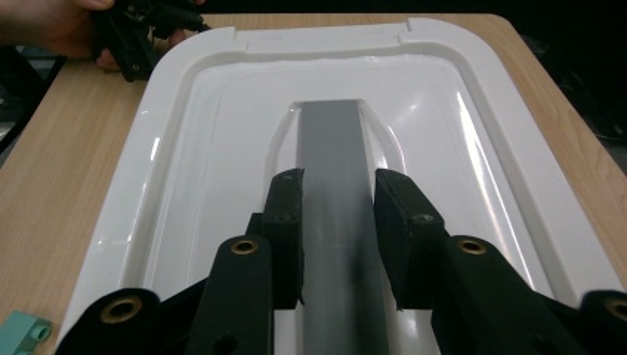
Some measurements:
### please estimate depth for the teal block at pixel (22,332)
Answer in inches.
8.2 in

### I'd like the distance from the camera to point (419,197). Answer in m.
0.083 m

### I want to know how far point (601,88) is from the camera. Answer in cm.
111.4 cm

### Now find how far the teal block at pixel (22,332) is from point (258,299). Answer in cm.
24.9 cm

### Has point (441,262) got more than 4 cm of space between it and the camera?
Yes

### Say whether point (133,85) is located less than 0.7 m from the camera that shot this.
Yes

